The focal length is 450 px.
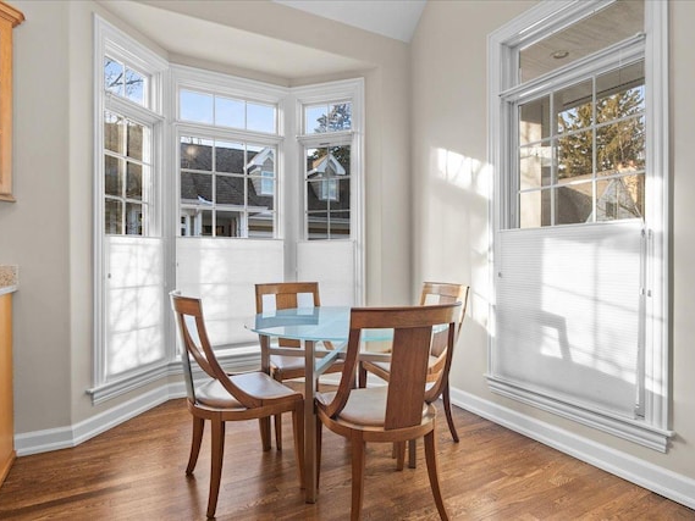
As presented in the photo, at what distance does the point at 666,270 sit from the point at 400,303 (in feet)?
6.88

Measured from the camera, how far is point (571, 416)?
2.59m

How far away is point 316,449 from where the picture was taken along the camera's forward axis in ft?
7.20

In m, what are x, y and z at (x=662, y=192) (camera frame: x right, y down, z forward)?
(1.48, -0.32, 2.14)

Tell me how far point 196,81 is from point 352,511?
3380 mm

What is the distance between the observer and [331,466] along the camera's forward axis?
243 centimetres

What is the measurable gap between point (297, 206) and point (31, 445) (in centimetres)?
256

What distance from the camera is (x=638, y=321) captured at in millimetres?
2260

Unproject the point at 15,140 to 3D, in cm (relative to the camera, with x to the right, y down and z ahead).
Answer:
(-191, -69, 259)

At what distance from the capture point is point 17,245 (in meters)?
2.59

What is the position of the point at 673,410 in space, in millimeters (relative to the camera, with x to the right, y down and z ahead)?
(1532, 706, 2136)

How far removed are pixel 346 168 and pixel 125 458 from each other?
2.74 metres

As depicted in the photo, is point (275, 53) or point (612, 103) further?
point (275, 53)

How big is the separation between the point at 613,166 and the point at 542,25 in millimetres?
1028

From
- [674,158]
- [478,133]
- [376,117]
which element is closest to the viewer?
[674,158]

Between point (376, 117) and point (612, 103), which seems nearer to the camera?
point (612, 103)

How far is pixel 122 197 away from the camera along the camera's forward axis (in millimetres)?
3264

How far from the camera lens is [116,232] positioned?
320 cm

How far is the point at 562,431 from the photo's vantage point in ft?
8.68

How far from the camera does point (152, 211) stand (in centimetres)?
355

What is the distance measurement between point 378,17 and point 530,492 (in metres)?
3.54

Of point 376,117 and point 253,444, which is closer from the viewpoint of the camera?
point 253,444

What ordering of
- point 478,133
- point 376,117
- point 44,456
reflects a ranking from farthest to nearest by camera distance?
1. point 376,117
2. point 478,133
3. point 44,456
